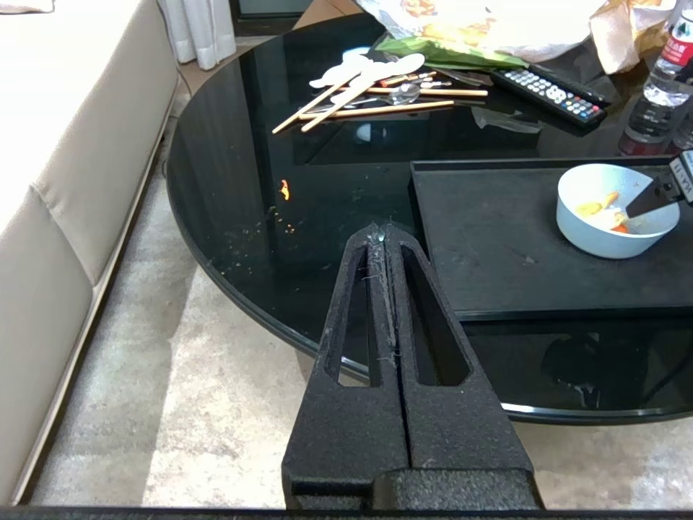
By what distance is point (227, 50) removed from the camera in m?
2.121

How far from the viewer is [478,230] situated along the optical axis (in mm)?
536

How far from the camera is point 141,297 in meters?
1.021

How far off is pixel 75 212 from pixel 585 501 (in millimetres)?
951

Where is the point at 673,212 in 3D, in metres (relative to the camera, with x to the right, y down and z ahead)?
(0.339, -0.049, 0.489)

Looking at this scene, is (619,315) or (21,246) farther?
(21,246)

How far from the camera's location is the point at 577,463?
0.791 metres

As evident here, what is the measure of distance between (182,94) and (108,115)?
2.175 feet

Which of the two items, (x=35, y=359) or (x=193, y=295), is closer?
(x=35, y=359)

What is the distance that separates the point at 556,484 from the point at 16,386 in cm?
82.0

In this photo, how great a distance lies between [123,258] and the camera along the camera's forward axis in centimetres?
109.9

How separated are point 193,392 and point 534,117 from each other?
74.9 centimetres

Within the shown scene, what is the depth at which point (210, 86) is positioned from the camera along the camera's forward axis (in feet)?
2.599

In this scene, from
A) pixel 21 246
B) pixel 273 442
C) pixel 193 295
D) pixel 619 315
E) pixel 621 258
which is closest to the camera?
pixel 619 315

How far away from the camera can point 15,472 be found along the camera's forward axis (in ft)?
1.992

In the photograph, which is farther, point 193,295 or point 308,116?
point 193,295

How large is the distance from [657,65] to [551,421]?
2.064ft

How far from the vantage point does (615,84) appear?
79.9cm

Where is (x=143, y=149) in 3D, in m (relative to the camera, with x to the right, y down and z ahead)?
(-0.472, -0.257, 1.095)

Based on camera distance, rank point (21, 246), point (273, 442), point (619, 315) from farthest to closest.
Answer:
1. point (273, 442)
2. point (21, 246)
3. point (619, 315)

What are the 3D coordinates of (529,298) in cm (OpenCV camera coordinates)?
(18.1, 3.9, 46.7)

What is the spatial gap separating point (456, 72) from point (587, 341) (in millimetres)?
548

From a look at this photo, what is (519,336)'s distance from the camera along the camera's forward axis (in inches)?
17.40
